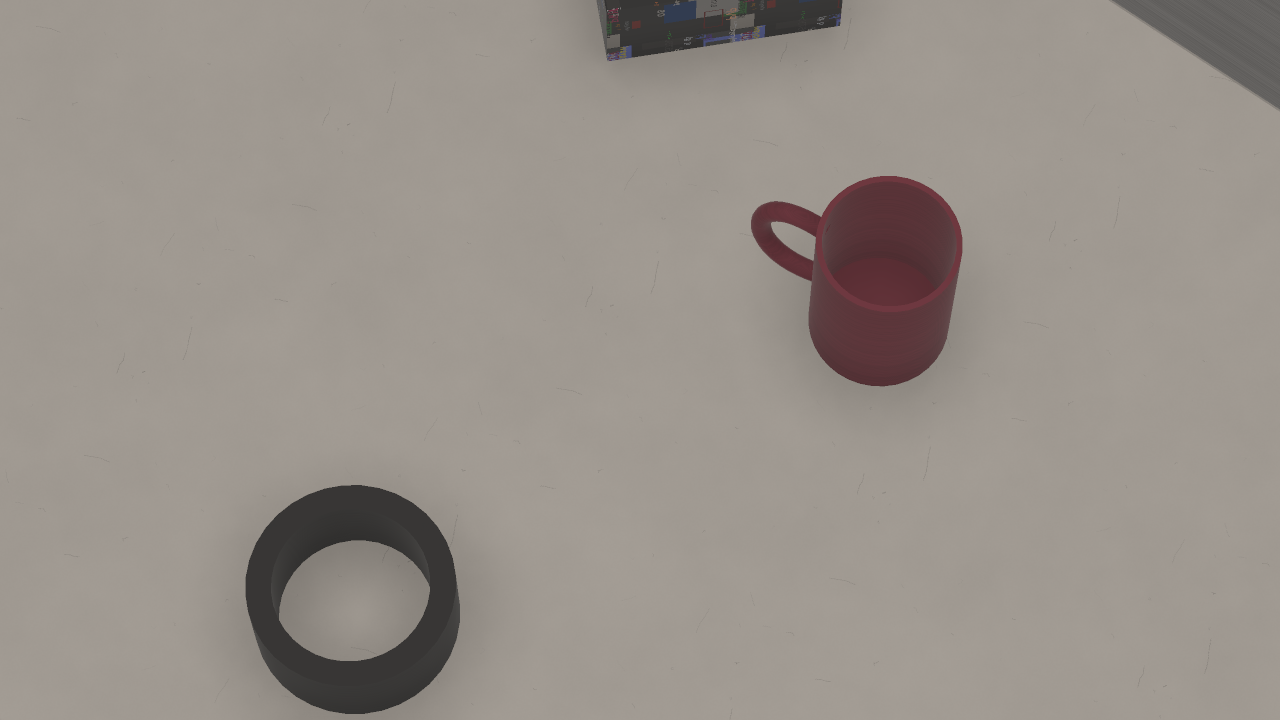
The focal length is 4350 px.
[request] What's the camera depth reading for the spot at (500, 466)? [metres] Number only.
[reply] 2.15
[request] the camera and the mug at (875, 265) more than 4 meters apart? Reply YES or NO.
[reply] NO
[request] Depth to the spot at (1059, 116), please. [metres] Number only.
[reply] 2.21
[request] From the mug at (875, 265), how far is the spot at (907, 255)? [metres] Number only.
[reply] 0.02
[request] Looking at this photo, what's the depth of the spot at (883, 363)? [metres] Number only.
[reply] 2.13
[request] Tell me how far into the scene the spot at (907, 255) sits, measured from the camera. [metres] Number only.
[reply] 2.17
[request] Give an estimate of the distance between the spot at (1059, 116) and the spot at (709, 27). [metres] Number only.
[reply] 0.18
